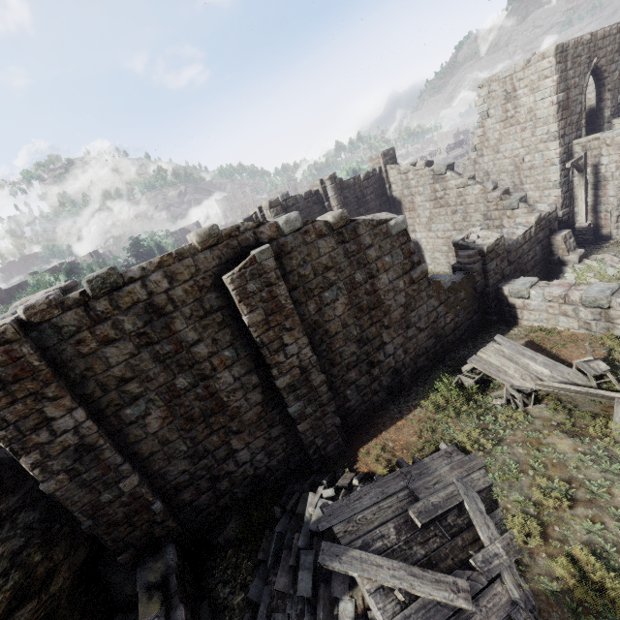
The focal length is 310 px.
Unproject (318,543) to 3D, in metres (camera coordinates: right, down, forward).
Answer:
(0.18, 5.06, 6.71)

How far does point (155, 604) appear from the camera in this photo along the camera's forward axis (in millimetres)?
6148

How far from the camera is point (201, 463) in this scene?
26.5 feet

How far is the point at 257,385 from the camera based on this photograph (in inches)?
331

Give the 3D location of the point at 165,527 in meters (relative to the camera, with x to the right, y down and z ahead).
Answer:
(-3.54, 5.31, 7.57)

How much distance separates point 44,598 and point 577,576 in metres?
10.3

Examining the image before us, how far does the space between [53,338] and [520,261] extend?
1647cm

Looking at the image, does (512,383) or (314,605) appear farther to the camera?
(512,383)

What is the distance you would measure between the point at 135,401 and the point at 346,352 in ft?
19.2

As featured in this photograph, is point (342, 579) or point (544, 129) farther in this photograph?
point (544, 129)

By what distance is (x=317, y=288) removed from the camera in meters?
8.83

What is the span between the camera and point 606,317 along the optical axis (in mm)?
9781

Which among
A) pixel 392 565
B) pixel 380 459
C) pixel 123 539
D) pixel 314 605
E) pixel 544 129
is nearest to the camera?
pixel 392 565

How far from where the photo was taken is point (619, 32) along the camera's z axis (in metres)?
15.8

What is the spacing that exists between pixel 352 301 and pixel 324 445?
175 inches

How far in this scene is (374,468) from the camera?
8.81 metres

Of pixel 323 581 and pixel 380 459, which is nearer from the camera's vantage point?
pixel 323 581

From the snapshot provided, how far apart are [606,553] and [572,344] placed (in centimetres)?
675

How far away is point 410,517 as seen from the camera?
6.35m

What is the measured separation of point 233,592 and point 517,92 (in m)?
24.4

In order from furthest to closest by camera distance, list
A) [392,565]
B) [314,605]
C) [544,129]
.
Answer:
[544,129]
[314,605]
[392,565]

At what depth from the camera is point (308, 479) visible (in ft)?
30.7

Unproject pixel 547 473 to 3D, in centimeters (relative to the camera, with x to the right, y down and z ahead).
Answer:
(536, 368, 698)
